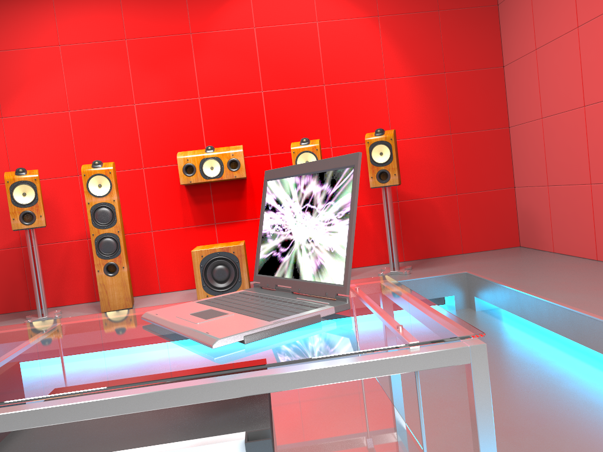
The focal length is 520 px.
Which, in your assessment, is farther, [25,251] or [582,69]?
[25,251]

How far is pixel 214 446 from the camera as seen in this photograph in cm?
75

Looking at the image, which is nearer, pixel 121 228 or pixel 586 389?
pixel 586 389

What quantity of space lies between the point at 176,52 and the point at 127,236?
1.50 metres

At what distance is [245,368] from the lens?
2.29 ft

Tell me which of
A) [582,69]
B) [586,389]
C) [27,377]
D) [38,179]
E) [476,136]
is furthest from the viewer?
[476,136]

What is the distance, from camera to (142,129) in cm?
408

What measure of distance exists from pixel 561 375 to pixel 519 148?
243 centimetres

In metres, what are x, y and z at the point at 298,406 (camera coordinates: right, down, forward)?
(-0.01, 0.37, 1.07)

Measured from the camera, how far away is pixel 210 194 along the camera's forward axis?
415 cm

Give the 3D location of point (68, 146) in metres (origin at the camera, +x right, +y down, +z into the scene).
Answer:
(-1.81, -0.61, 4.04)

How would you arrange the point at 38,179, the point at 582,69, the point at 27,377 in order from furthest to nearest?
the point at 38,179, the point at 582,69, the point at 27,377

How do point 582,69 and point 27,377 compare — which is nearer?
point 27,377

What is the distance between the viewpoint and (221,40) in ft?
13.4

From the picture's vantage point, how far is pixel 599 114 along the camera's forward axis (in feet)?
10.5

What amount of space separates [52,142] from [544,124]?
370 centimetres

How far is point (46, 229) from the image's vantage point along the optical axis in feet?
13.3

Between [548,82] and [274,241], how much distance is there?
3294mm

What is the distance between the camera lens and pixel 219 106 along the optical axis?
13.5 feet

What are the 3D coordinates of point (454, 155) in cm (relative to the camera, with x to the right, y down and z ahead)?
(127, -59, 431)

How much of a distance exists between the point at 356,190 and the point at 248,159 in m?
3.29

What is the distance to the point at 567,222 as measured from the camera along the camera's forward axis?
3674 millimetres

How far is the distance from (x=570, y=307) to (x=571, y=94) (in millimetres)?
1738
